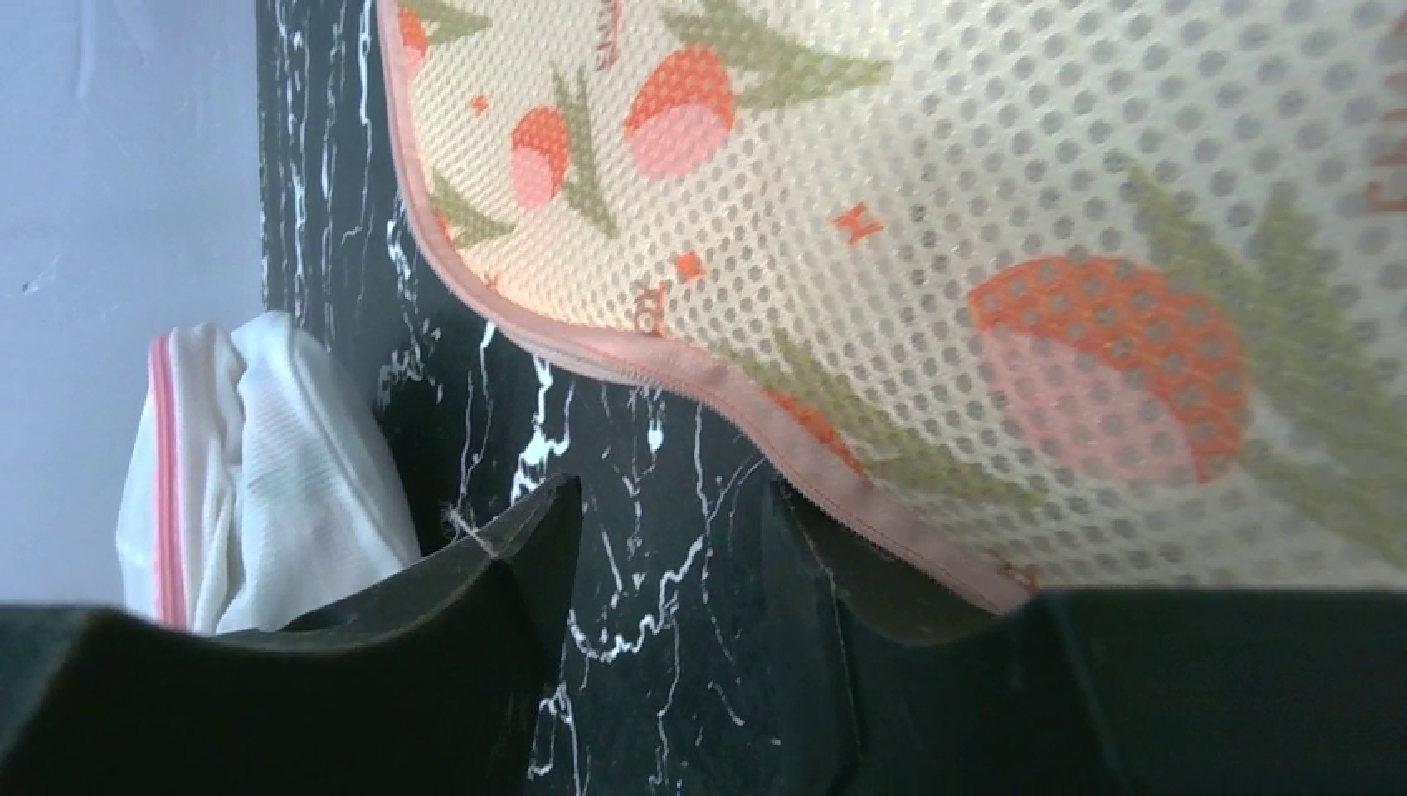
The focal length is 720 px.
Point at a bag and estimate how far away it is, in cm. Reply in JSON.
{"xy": [266, 526], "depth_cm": 24.7}
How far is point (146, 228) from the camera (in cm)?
46.4
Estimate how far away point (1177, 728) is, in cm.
3.0
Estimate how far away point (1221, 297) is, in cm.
6.6
